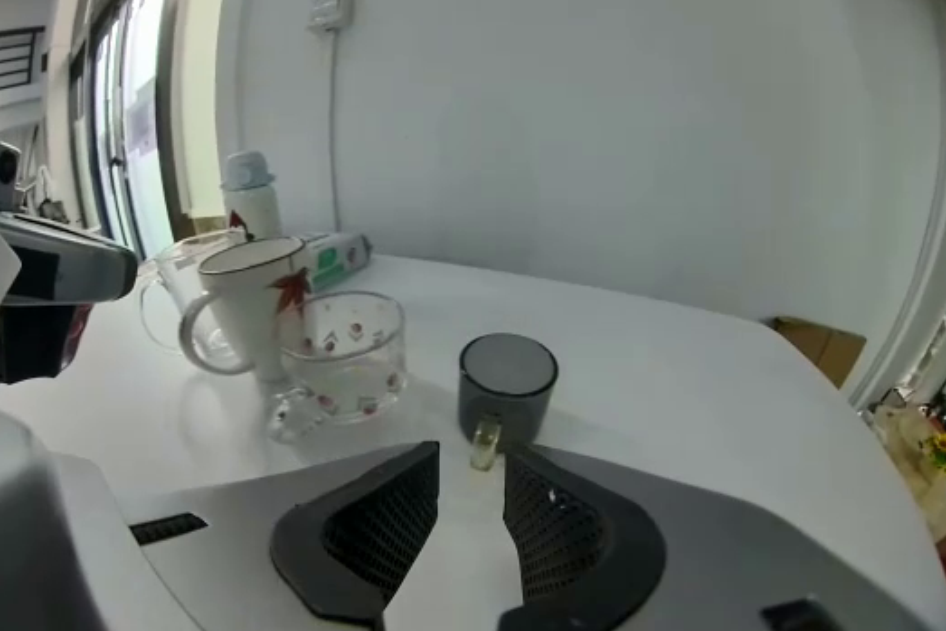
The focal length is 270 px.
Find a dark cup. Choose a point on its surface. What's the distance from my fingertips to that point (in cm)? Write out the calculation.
Where the fingertips would meet: at (445, 439), depth: about 10.7 cm
Dark cup: at (507, 382), depth: about 13.1 cm
Ahead = object depth - fingertip depth = 13.1 - 10.7 = 2.4 cm
Right of the fingertips: about 2.9 cm
Down from the fingertips: about -1.8 cm
Straight-line distance = sqrt(ahead^2 + right^2 + down^2) = sqrt(2.4^2 + 2.9^2 + (-1.8)^2) = 4.2 cm
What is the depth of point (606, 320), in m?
0.293
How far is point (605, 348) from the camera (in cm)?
24.7
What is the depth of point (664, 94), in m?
0.331
